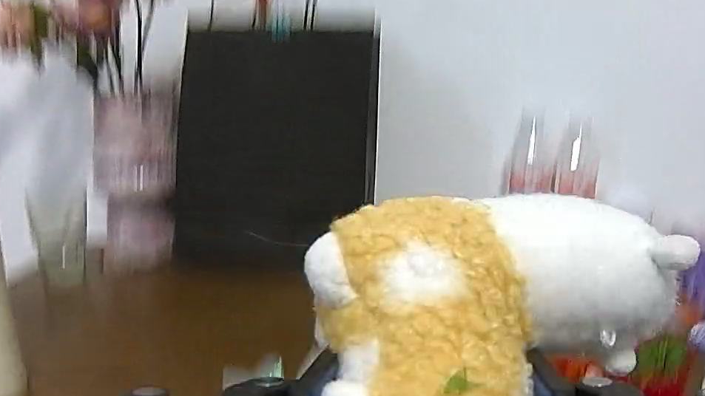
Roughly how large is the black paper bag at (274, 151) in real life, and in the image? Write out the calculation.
True size ≈ 28.8 cm
Edges: (270, 265), (279, 34)
Apparent size = sqrt((279 - 270)^2 + (265 - 34)^2) = 231 px
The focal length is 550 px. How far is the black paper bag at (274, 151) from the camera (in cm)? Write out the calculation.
Distance = focal length * true size / apparent size = 550 * 28.8 / 231 = 68.6 cm
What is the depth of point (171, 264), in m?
0.699
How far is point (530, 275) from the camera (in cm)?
15.0
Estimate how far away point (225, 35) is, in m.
0.626
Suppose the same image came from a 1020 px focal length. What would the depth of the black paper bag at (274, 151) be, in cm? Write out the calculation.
Distance = focal length * true size / apparent size = 1020 * 28.8 / 231 = 127.2 cm
